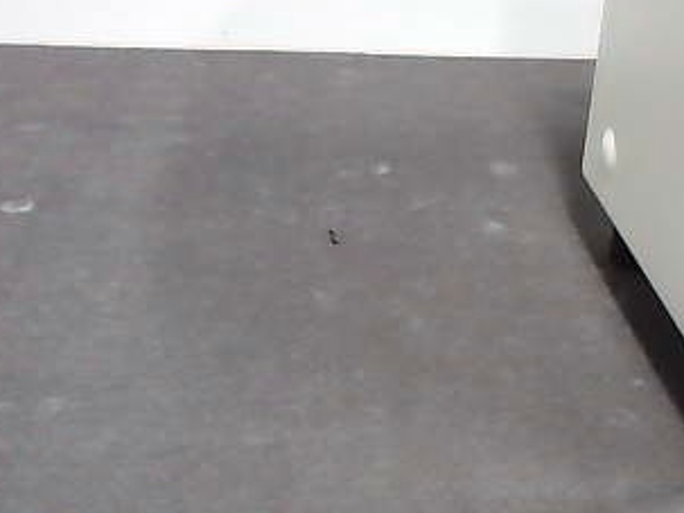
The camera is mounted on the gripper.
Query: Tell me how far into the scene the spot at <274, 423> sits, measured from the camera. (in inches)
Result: 13.7 in.
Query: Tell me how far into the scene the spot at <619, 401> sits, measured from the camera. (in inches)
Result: 14.1 in.
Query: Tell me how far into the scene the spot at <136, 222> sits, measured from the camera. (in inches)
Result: 19.0 in.
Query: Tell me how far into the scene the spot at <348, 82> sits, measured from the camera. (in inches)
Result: 26.0 in.
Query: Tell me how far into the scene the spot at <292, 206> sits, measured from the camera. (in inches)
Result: 19.7 in.
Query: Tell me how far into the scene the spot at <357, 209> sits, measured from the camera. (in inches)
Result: 19.7 in.
